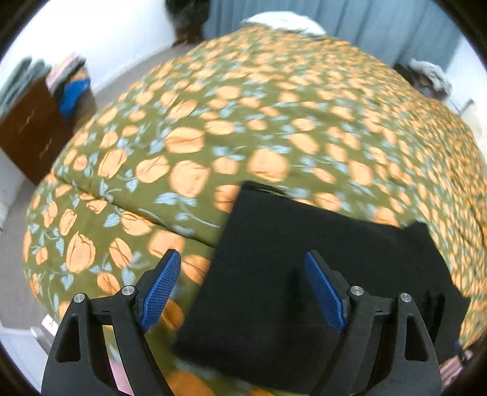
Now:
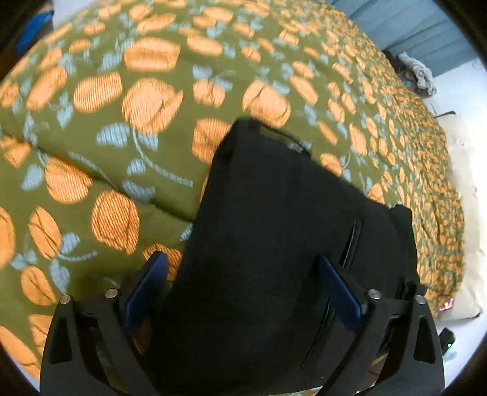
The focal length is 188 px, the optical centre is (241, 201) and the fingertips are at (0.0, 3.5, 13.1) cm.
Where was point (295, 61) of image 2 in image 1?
[294, 118]
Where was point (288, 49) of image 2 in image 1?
[288, 109]
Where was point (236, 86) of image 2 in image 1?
[246, 157]
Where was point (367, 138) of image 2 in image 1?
[372, 167]
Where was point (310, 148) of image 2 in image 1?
[303, 192]
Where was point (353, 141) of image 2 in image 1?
[354, 174]
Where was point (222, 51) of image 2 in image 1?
[234, 129]
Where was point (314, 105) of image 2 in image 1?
[311, 155]
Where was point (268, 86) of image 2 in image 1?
[269, 150]
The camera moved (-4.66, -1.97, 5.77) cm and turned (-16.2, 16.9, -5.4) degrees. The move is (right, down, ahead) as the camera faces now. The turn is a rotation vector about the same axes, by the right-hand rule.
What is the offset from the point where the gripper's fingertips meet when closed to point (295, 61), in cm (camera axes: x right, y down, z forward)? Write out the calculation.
Match in image 1: (294, 118)
Lens distortion: too large to triangulate
Estimated depth ≈ 19.5 cm
Right of the camera ≈ 7.3 cm
Down from the camera ≈ -19.0 cm
Offset = (right, down, depth) − fingertips = (7.3, -19.0, 19.5) − (0.0, 3.5, 13.1) = (7.3, -22.5, 6.4) cm
Between the fingers? no
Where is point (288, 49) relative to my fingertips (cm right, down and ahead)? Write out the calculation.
Match in image 1: (288, 109)
Lens distortion: too large to triangulate
Estimated depth ≈ 19.6 cm
Right of the camera ≈ 6.7 cm
Down from the camera ≈ -21.6 cm
Offset = (right, down, depth) − fingertips = (6.7, -21.6, 19.6) − (0.0, 3.5, 13.1) = (6.7, -25.1, 6.5) cm
Between the fingers? no
